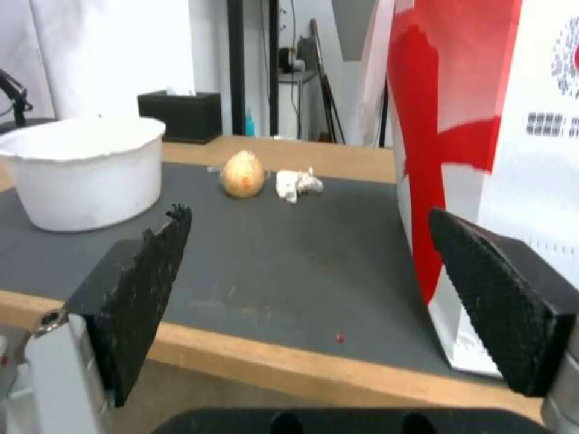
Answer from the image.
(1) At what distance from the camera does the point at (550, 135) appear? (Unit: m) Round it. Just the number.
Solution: 0.19
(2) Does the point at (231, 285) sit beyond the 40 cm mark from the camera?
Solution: no
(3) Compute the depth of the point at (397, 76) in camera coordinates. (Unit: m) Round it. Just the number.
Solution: 0.27
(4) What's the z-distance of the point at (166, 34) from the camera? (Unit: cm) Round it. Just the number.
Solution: 86
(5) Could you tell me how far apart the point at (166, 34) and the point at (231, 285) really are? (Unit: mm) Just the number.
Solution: 757
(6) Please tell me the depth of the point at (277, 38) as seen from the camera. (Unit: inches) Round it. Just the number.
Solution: 57
